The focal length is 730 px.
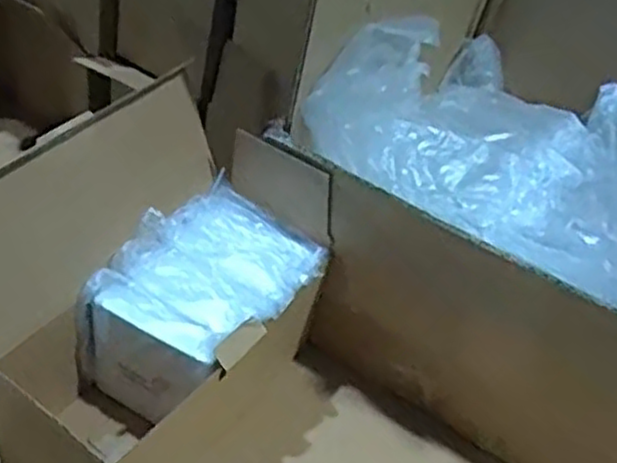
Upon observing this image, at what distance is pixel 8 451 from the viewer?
36.6cm

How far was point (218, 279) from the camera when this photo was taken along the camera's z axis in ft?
1.429

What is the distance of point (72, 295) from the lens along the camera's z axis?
1.312 feet

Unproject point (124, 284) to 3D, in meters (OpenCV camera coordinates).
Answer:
(-0.109, 0.031, 0.420)

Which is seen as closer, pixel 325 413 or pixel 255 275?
pixel 255 275

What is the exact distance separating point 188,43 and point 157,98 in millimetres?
244

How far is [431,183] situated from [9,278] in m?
0.281

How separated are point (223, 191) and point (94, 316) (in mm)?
130

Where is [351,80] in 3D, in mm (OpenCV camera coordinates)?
(26, -97, 490)

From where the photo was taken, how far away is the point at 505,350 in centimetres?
47.9

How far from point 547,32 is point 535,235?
0.277 metres

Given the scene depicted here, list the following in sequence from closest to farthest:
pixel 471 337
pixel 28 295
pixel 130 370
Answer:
pixel 28 295 → pixel 130 370 → pixel 471 337

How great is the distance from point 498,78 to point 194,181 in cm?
33.1

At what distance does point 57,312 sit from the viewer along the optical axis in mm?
394

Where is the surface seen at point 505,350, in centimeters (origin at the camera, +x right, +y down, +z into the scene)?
(12.4, 7.6, 47.9)

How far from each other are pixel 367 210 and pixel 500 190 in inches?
4.28

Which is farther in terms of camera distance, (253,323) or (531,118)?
(531,118)

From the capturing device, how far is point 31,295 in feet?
1.244

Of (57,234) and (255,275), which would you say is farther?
(255,275)

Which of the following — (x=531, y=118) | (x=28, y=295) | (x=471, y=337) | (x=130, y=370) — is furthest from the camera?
(x=531, y=118)

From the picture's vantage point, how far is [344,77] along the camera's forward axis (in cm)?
47.9

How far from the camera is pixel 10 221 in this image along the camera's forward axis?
0.366 meters

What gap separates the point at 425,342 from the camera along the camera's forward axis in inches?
19.31
